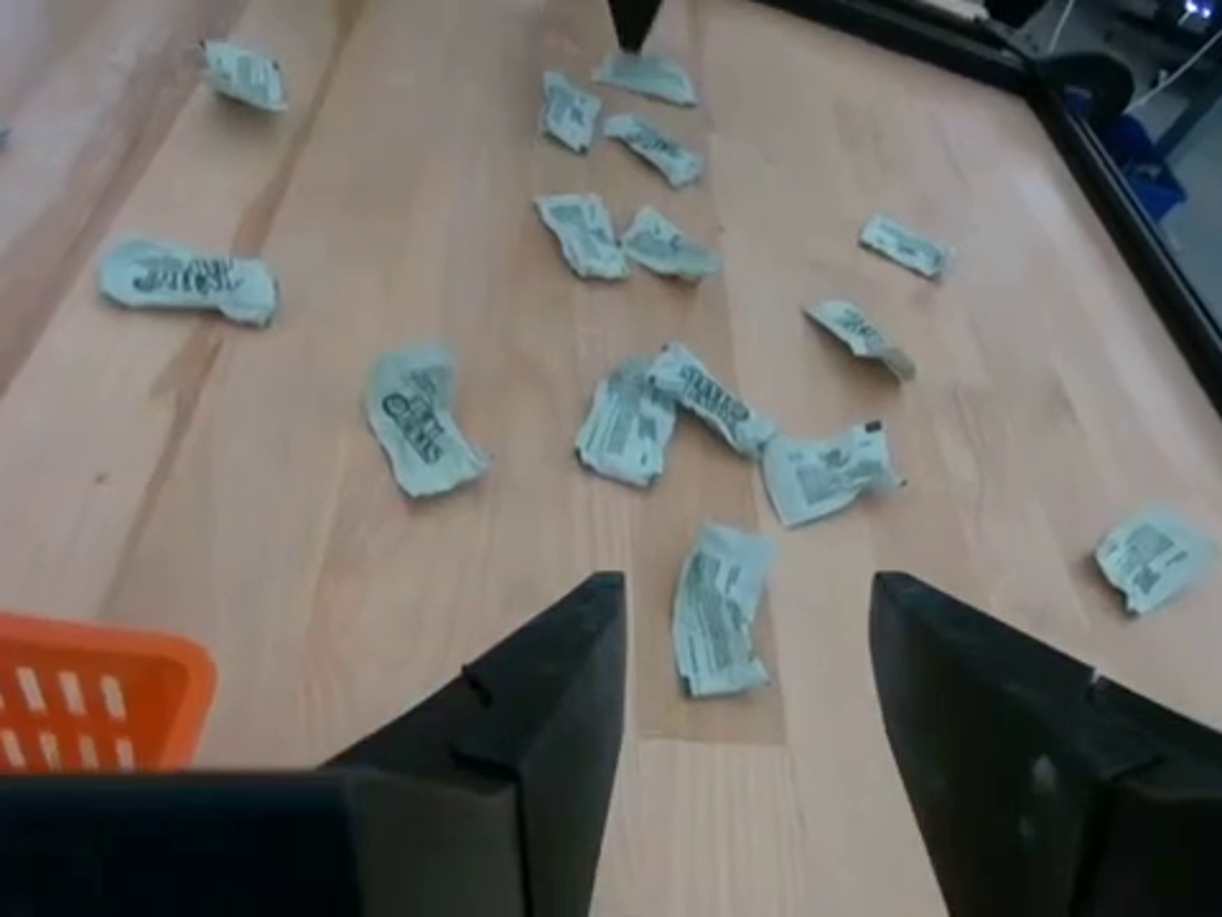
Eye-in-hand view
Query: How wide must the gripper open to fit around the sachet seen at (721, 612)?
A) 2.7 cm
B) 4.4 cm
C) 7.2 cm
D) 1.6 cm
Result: A
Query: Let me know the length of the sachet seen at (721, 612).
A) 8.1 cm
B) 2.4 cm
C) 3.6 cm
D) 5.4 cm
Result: D
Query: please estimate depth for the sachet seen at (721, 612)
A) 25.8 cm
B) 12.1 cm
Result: A
